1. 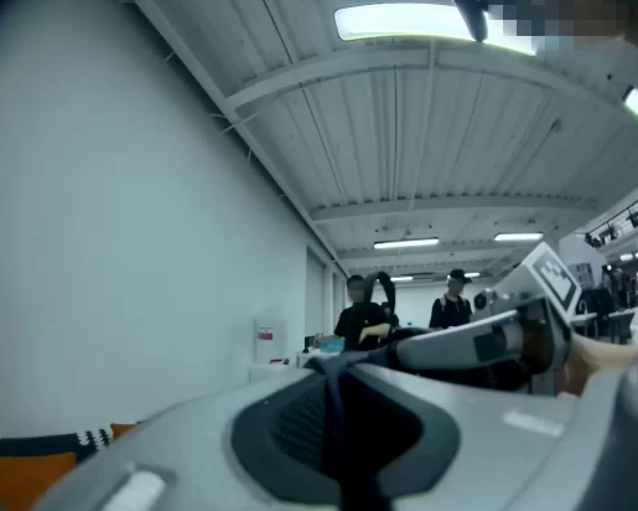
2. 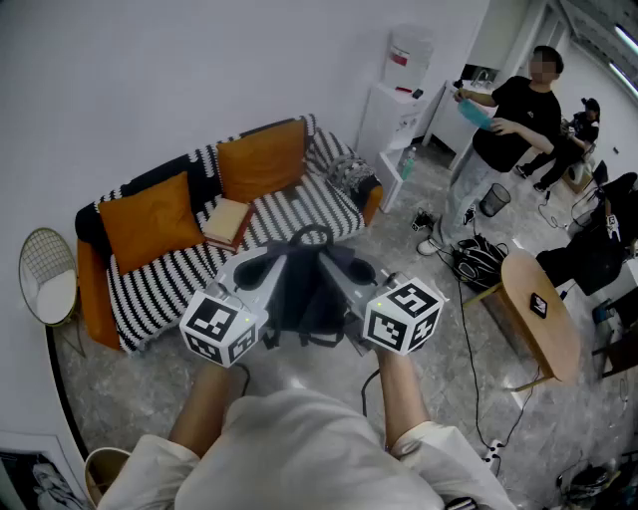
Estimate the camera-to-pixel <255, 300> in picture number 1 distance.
1.92 m

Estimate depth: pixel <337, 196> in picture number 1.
2.97 m

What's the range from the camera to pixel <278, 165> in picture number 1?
2.24 m

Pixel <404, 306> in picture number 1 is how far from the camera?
5.10 m

